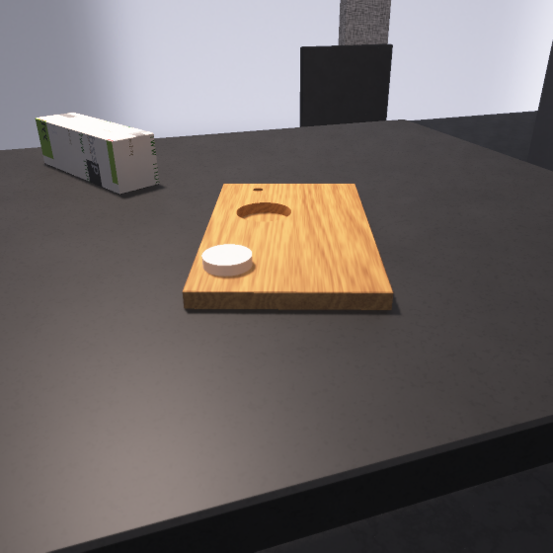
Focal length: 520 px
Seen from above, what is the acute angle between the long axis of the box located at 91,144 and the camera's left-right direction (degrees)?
44

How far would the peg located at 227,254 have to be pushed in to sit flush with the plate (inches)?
0.3

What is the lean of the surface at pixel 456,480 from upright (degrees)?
0

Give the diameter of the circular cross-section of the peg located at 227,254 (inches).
1.2

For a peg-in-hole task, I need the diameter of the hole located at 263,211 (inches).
1.7

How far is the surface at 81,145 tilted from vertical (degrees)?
0

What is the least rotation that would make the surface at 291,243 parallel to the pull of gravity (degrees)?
90

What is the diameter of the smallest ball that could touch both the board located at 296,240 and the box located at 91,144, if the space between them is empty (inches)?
3.0

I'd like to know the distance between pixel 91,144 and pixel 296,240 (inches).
10.0

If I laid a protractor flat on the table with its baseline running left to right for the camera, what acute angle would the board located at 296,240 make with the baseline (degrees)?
88

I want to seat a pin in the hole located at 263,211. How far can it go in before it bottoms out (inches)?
0.4

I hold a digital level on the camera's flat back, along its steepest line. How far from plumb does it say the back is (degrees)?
27

